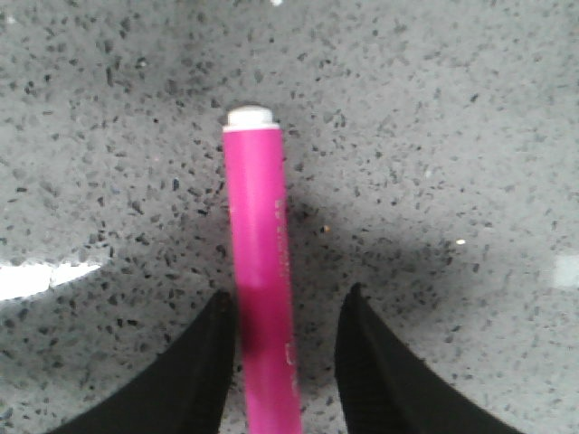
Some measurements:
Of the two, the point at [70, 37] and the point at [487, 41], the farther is the point at [487, 41].
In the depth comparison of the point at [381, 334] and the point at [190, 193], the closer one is the point at [381, 334].
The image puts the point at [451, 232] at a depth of 15 cm.
